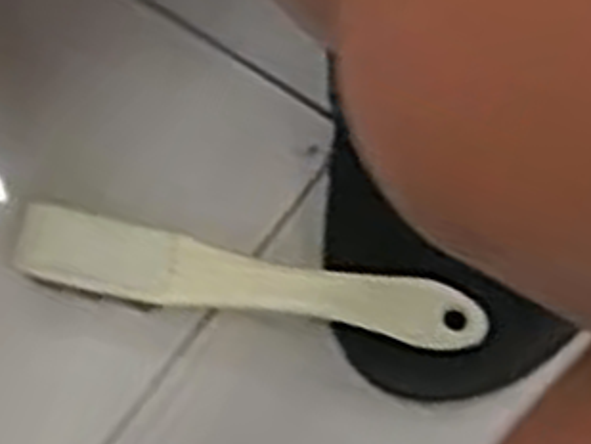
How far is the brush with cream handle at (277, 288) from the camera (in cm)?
53.6
